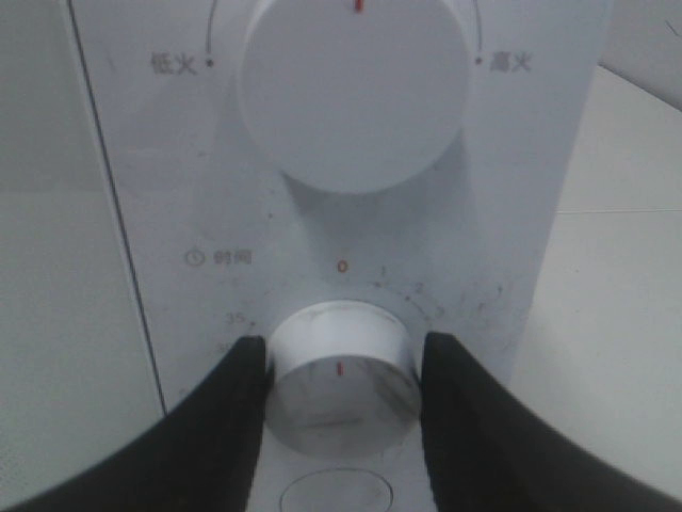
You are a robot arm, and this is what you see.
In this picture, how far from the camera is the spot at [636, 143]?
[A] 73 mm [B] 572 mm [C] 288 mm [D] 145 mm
B
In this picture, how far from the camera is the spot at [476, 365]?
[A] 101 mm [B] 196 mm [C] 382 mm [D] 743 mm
A
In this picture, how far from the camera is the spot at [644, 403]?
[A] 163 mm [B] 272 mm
B
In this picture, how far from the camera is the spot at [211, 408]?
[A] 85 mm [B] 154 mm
A
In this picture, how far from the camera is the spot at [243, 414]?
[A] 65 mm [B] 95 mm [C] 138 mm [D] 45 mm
B
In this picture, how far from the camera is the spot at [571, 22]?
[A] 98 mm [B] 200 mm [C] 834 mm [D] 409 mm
A
